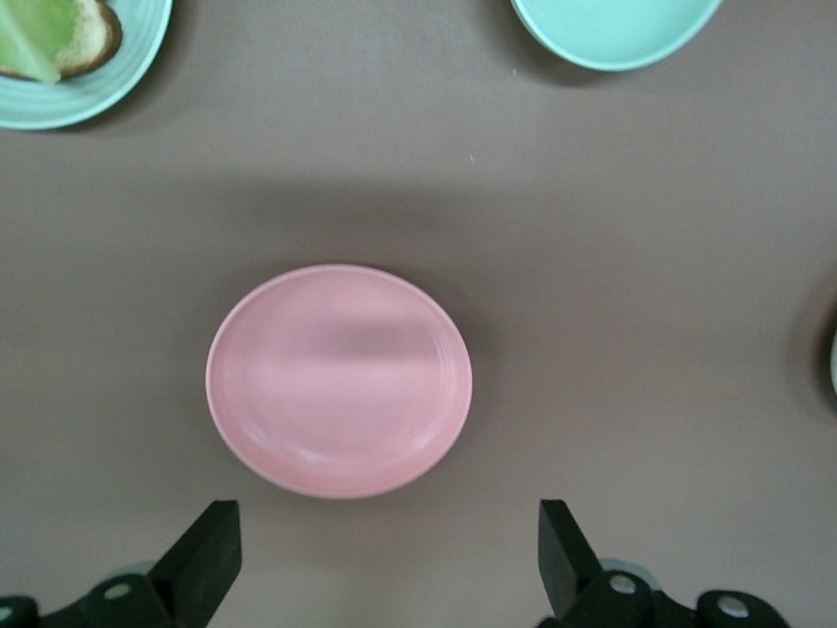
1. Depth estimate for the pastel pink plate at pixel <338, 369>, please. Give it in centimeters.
Looks like 40.1 cm.
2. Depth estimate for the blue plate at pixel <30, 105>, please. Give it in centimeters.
Looks like 30.3 cm.
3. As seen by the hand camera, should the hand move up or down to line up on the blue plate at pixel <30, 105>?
Looks like up.
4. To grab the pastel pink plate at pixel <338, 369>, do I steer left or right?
Should be left.
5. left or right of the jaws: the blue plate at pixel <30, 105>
Left, judging by the image.
